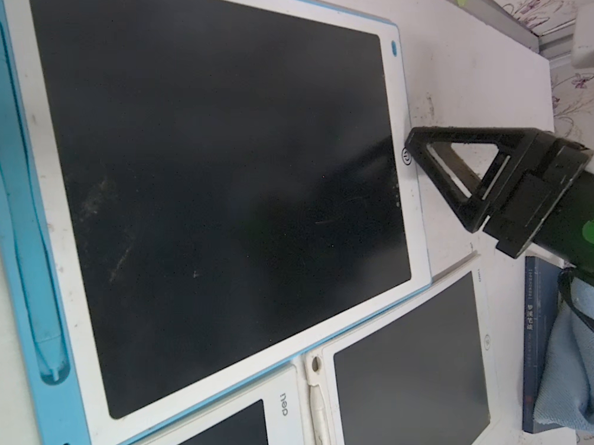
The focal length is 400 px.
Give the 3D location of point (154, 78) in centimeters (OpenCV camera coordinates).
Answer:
(-6.4, -6.0, 17.3)

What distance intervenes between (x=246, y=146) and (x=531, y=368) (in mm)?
439

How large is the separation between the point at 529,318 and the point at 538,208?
28.1cm

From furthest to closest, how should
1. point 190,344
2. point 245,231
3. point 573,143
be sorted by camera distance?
1. point 573,143
2. point 245,231
3. point 190,344

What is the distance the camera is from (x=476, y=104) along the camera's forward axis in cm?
43.3

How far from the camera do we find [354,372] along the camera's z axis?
258 millimetres

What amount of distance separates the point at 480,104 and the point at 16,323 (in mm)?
443

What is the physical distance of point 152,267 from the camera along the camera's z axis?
165 mm

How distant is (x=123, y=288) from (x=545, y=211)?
9.49 inches

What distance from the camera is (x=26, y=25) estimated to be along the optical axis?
5.50 inches

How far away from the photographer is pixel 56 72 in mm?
144

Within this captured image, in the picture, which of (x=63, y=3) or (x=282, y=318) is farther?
(x=282, y=318)

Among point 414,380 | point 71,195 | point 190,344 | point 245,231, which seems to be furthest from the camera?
point 414,380

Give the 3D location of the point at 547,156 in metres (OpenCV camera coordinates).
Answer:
(0.144, -0.035, 0.259)

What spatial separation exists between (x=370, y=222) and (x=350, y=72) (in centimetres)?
9.5

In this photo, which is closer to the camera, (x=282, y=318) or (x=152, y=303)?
(x=152, y=303)

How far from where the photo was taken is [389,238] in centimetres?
29.7

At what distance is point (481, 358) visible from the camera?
0.398 meters

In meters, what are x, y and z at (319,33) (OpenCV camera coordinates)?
(0.012, -0.109, 0.258)

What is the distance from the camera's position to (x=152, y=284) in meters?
0.164

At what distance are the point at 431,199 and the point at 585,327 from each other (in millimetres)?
287

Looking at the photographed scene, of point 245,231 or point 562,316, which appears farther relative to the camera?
point 562,316

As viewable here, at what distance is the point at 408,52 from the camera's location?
34.0 cm
